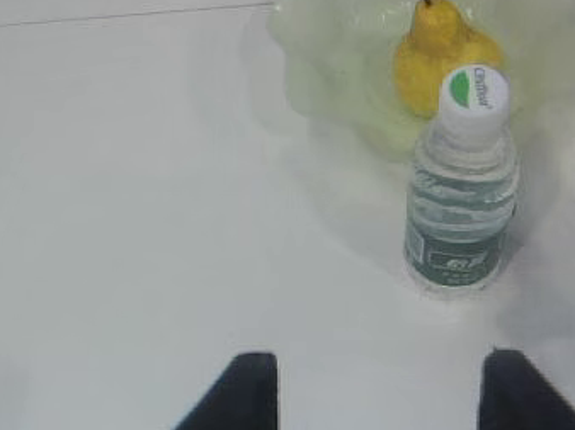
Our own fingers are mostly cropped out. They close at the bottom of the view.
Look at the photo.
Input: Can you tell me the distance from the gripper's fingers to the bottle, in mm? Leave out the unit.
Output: 303
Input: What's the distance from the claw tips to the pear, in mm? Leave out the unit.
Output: 434
